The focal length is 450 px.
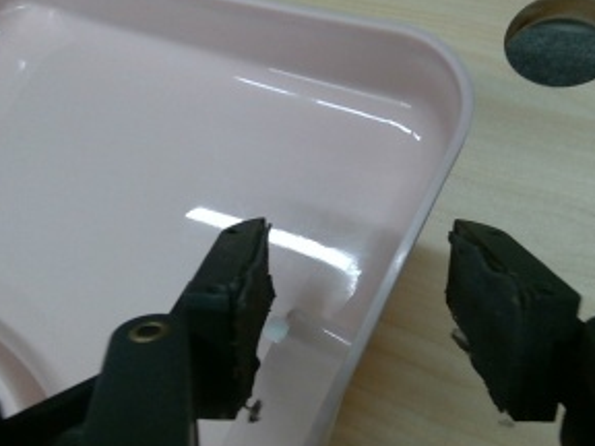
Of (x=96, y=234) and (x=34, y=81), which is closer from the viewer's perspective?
(x=96, y=234)

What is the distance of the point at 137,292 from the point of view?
181mm

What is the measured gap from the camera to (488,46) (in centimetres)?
21.1

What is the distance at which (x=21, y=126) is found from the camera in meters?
0.21

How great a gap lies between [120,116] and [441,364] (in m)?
0.17

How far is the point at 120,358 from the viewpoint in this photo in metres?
0.06

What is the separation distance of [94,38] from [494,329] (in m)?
0.21

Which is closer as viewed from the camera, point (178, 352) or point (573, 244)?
point (178, 352)

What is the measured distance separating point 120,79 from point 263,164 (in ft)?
0.27

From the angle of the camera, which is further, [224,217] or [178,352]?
[224,217]

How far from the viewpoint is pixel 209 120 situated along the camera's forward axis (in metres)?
0.19

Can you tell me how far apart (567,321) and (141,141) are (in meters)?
0.18

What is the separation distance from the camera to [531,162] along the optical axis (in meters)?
0.19

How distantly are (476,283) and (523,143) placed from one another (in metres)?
0.14

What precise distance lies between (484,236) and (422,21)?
0.580 ft

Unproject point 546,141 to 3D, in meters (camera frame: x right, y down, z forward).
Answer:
(0.108, -0.036, 0.190)

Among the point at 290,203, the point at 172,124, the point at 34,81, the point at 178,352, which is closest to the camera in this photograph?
the point at 178,352

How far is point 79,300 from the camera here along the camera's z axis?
0.613 ft

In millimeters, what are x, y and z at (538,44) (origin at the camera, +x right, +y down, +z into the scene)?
(117, -87, 212)

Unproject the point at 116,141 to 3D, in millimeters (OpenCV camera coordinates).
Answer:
(-79, -36, 200)

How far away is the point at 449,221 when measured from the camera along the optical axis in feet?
0.64

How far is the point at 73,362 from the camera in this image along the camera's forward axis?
181 mm

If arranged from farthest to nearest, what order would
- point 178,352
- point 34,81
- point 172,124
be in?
point 34,81 → point 172,124 → point 178,352
